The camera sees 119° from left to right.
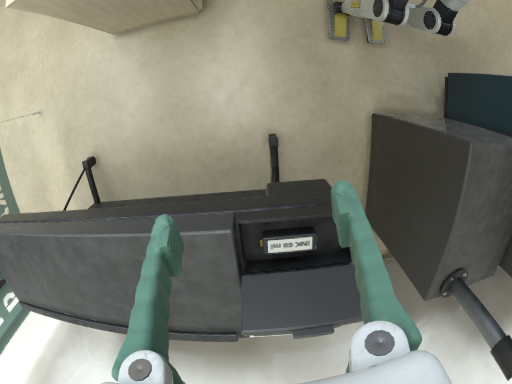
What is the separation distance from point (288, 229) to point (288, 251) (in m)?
0.045

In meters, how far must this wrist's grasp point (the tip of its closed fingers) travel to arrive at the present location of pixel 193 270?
0.345

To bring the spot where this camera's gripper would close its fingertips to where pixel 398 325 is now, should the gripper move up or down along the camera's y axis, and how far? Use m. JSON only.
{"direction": "down", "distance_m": 0.024}

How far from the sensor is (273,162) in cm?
101.2

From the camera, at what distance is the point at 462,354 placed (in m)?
0.687

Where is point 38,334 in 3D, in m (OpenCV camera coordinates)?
(-1.327, 0.869, 0.903)

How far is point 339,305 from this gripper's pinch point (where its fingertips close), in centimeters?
31.5

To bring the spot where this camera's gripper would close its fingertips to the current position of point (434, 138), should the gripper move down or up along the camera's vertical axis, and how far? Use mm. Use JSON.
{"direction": "up", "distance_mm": 199}

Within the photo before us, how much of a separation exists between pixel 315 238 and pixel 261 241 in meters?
0.110

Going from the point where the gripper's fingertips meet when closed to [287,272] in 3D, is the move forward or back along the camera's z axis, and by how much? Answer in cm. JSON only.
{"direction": "forward", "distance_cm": 28.8}

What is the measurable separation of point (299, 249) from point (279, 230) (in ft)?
0.187

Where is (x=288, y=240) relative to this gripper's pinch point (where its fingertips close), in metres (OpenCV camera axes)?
(0.066, 0.077, 0.304)

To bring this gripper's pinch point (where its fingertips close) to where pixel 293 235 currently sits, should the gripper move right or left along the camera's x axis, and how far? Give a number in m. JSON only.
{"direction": "right", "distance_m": 0.076}

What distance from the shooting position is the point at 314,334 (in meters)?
0.350

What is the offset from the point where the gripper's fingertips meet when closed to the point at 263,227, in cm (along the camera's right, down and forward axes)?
(1.7, 5.5, 33.1)

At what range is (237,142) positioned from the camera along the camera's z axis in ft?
3.934

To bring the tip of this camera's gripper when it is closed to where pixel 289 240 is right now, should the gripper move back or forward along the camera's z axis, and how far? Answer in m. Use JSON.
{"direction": "forward", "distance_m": 0.304}

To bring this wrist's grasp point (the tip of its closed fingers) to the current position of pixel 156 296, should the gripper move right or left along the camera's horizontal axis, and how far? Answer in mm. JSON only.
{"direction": "left", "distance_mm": 46}

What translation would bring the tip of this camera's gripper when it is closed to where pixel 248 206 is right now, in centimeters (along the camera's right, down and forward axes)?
(-1.4, 1.1, 33.7)

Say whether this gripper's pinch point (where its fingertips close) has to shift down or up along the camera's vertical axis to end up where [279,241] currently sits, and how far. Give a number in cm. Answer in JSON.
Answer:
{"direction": "down", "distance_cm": 7.9}
